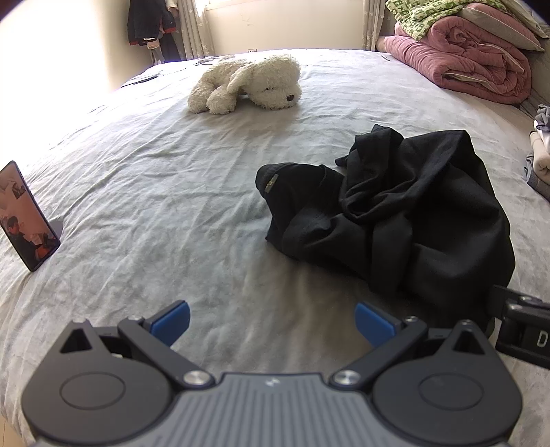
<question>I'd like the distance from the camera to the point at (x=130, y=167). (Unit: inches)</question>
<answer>15.4 in.</answer>
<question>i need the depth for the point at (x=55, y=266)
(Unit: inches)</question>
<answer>10.2 in.</answer>
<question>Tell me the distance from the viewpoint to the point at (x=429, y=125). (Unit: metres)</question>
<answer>0.412 m.</answer>
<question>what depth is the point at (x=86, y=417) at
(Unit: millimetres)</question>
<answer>37 mm.</answer>
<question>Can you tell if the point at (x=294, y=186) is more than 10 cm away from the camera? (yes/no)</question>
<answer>Yes.</answer>
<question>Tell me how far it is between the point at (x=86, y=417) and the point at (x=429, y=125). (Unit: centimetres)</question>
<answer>59.2 cm.</answer>
